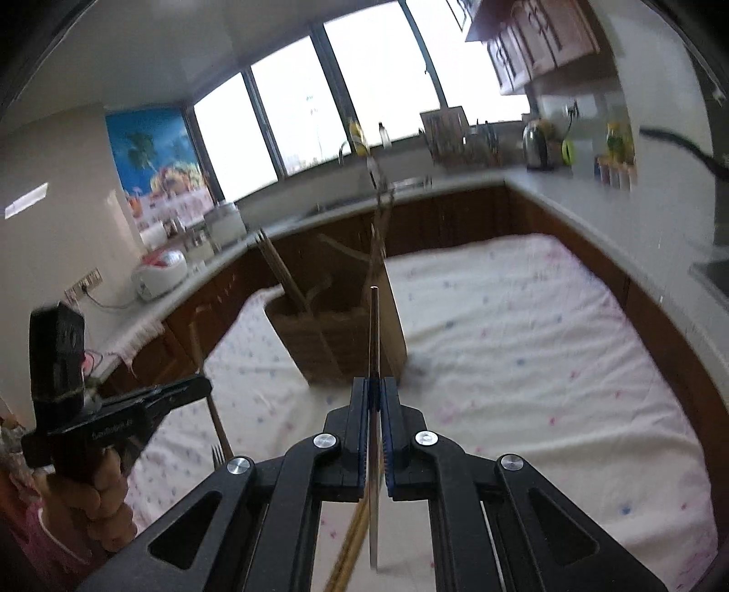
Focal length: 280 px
**Question:** Please tell me whether the surface at 406,452 or the surface at 250,378 is farther from the camera.
**Answer:** the surface at 250,378

**Question:** Please tell me whether the surface at 517,141 or the surface at 573,242 is farther from the camera.
**Answer:** the surface at 517,141

**Question:** Please tell me whether the surface at 188,198 or the surface at 480,452 is farther from the camera.
**Answer:** the surface at 188,198

**Question:** Does the surface at 364,111 fall at a range of less than 700 millimeters from the camera? Write 1 for yes and 0 for no.
**Answer:** 0

**Question:** Estimate the real-world distance between the surface at 188,198 and the surface at 250,378.
**Answer:** 2060 millimeters

